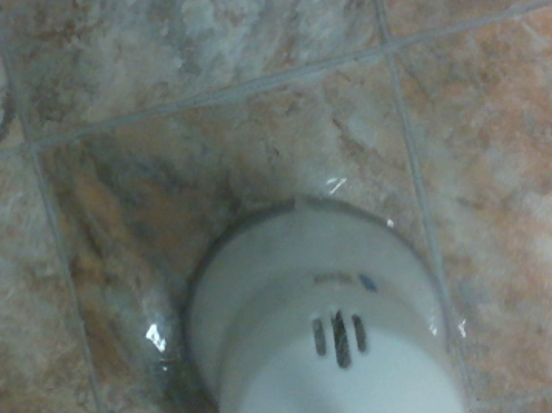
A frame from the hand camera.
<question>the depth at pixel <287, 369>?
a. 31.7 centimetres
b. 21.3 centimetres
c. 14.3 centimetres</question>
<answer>a.</answer>
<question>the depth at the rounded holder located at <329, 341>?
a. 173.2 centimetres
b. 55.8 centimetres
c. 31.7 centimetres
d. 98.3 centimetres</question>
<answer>c.</answer>
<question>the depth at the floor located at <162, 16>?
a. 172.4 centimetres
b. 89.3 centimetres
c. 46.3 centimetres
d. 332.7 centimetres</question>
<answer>c.</answer>
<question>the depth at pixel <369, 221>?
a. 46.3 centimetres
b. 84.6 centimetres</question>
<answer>a.</answer>
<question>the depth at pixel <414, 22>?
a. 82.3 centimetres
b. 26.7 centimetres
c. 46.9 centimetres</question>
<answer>c.</answer>
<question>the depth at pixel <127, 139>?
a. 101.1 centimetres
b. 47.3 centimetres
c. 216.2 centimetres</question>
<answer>b.</answer>
